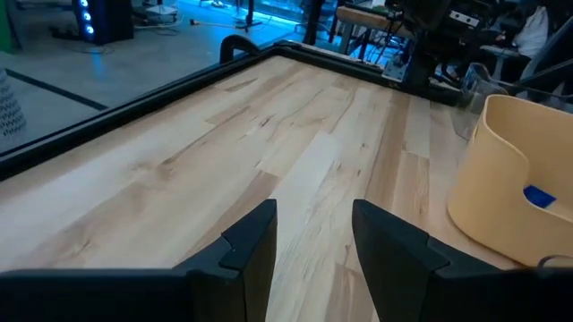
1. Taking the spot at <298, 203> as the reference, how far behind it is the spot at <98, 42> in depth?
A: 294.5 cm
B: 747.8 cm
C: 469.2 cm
A
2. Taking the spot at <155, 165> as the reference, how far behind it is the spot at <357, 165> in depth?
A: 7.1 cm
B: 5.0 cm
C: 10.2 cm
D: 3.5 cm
A
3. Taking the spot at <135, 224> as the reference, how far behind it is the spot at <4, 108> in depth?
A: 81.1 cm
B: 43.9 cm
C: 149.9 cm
A
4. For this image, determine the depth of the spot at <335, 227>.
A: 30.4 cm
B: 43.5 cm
A
